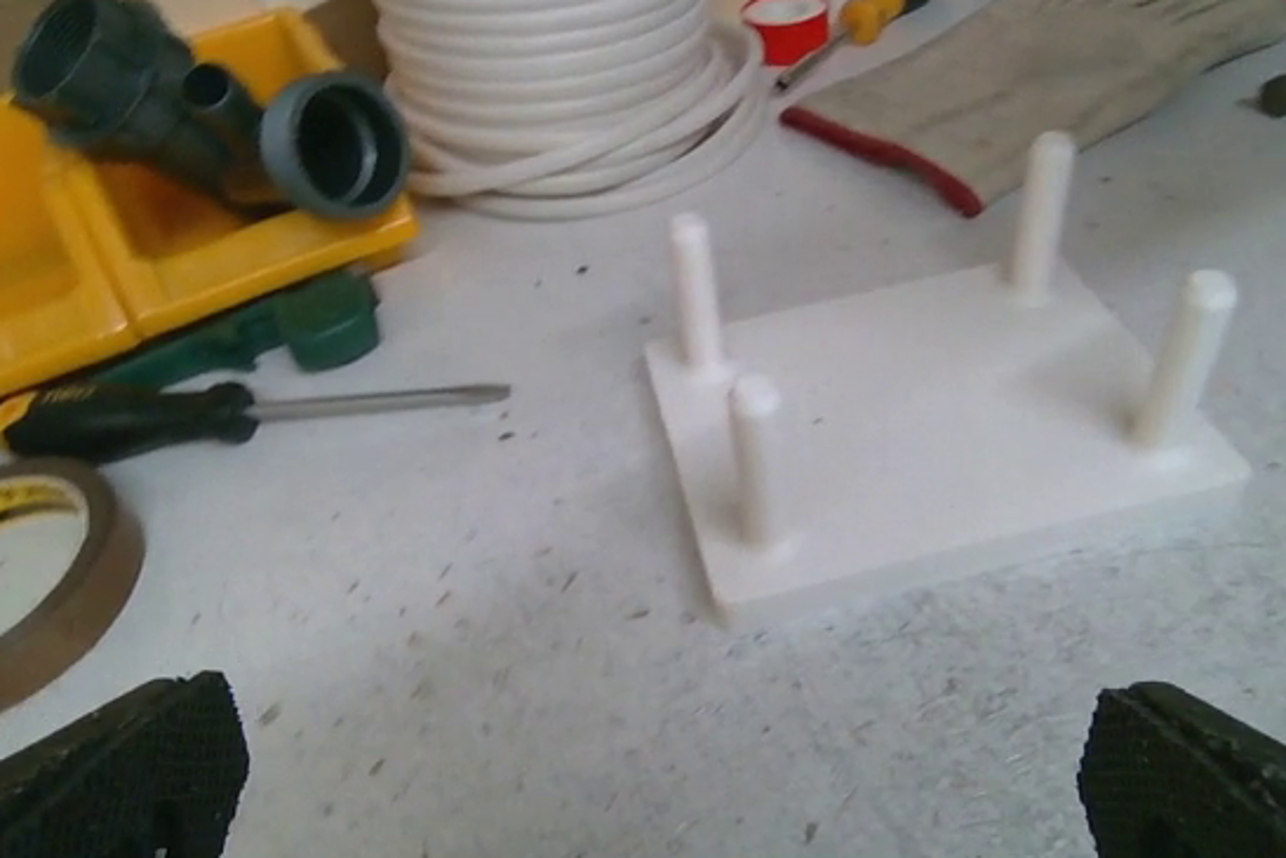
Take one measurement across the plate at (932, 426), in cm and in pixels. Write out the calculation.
Physical span ≈ 16.7 cm
Opposite edges: (663, 434), (1234, 304)
Span in pixels = √((1234 − 663)² + (434 − 304)²) = 586 px
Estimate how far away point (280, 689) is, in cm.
27.0
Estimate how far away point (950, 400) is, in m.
0.299
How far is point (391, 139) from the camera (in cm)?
37.4
